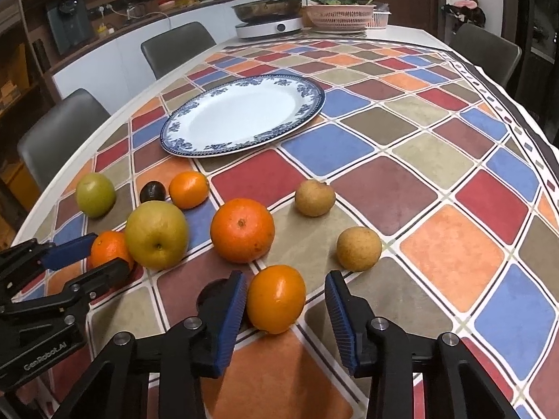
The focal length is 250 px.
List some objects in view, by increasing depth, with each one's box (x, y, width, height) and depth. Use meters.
dark purple fruit: [140, 181, 26, 22], 0.194 m
blue white oval plate: [161, 74, 164, 83], 0.296 m
pink plastic basket: [306, 5, 68, 26], 0.573 m
white induction cooker: [236, 17, 67, 22], 0.671 m
gray chair: [141, 22, 75, 57], 0.737 m

